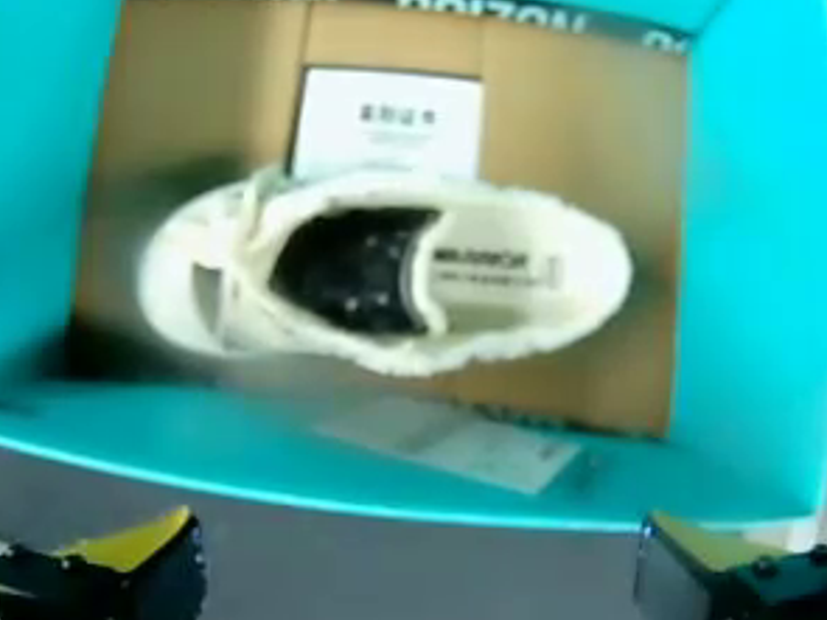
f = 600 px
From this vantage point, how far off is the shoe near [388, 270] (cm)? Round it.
26 centimeters.
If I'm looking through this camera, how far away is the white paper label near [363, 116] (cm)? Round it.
34 centimeters.
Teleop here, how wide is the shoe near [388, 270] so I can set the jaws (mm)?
89 millimeters.
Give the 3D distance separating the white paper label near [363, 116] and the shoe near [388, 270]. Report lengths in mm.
129 millimeters.
